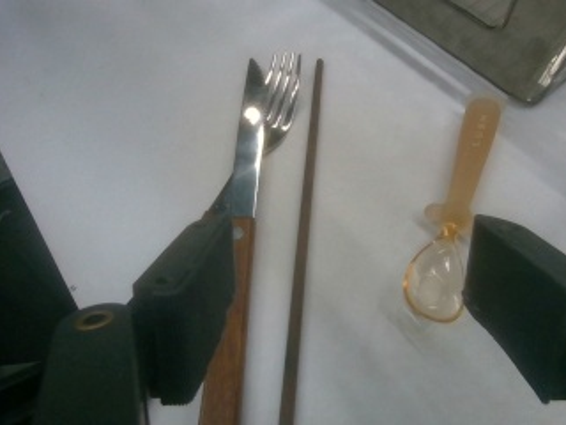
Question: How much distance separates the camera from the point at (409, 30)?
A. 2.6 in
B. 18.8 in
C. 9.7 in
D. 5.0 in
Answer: C.

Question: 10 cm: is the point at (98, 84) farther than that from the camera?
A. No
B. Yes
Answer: B.

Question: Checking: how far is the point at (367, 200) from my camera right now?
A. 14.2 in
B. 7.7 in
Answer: B.

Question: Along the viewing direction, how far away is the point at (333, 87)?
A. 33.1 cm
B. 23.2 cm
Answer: B.

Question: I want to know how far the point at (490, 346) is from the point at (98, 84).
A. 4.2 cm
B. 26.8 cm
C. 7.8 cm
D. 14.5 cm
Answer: B.

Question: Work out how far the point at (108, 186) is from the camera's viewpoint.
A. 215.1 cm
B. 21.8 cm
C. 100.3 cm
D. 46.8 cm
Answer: B.

